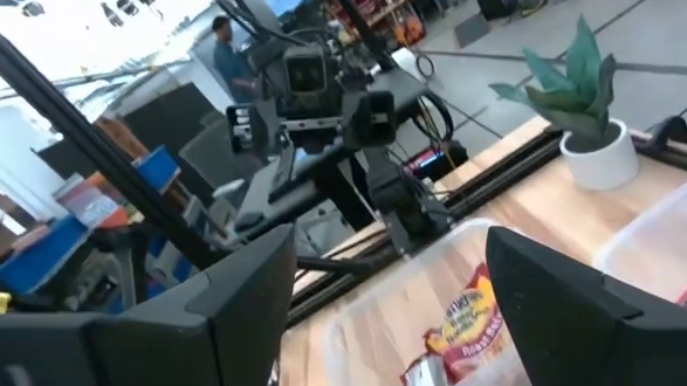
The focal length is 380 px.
In the wrist camera frame, the gripper points at the packet at pixel 471,339 by going down.
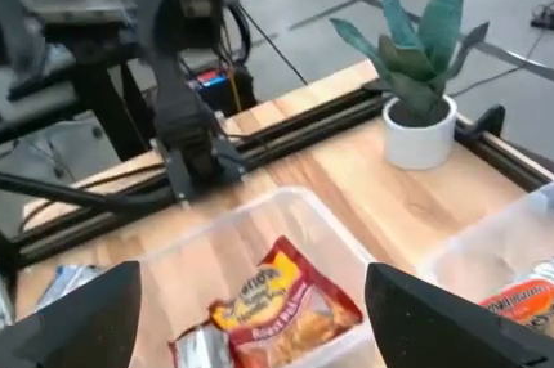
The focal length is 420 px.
In the wrist camera frame, the gripper points at the packet at pixel 549,297 by going down.
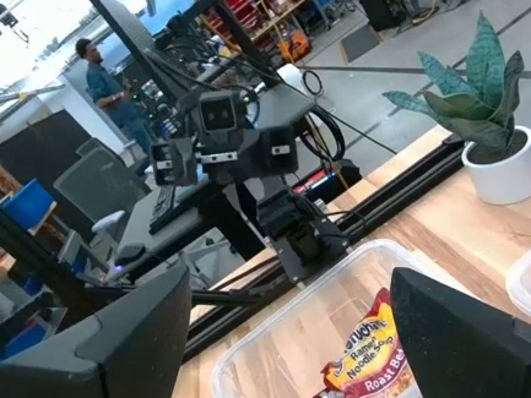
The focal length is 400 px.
In the wrist camera frame, the gripper points at the packet at pixel 370,374 by going down.
